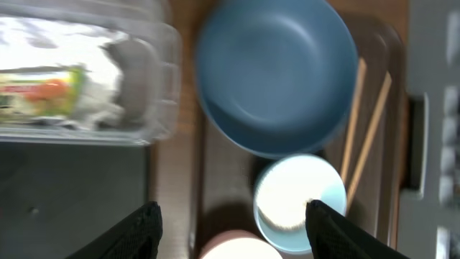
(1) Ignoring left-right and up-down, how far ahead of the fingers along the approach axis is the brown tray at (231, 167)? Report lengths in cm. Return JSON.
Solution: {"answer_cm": 18.8}
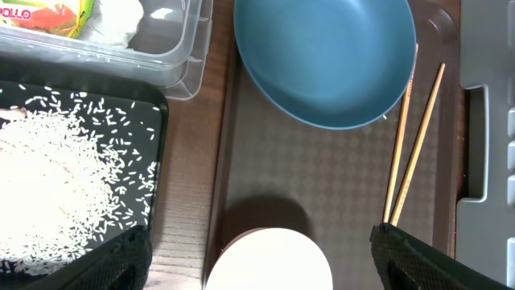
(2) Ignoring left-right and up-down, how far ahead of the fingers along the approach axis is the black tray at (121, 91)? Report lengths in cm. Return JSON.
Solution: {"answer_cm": 17.5}
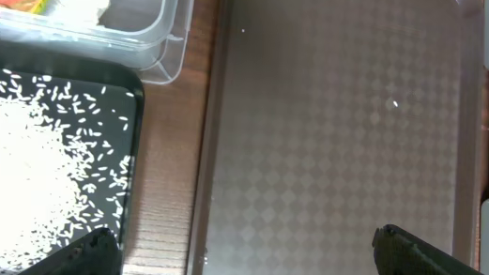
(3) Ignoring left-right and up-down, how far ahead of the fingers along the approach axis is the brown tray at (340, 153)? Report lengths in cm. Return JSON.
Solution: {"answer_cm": 19.7}
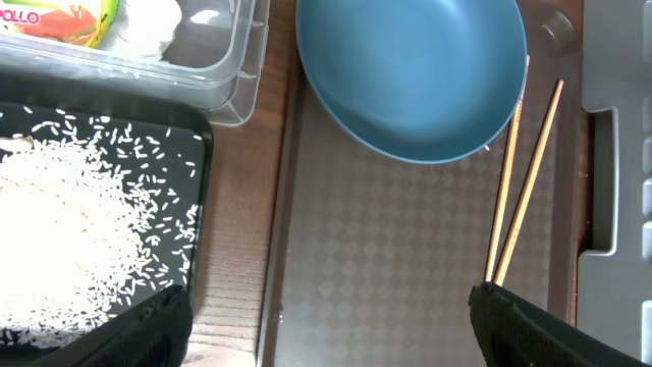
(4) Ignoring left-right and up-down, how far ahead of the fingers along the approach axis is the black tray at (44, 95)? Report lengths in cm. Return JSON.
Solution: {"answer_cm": 16.1}
